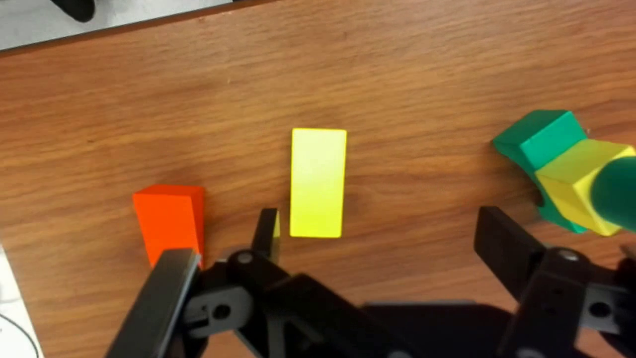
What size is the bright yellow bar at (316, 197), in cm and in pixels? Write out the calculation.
Real size ~ 5.9 cm
Endpoints: (315, 237), (319, 129)
Size in pixels = sqrt((319 - 315)**2 + (237 - 129)**2) = 108 px
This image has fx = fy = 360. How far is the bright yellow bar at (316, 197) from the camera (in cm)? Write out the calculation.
Distance from the camera = focal length * real size / size in pixels = 360 * 5.9 / 108 = 19.7 cm
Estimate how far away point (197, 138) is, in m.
0.203
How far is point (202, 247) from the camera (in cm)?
21.2
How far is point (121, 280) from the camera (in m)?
0.221
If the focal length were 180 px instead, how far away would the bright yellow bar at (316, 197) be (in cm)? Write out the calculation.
Distance from the camera = focal length * real size / size in pixels = 180 * 5.9 / 108 = 9.8 cm
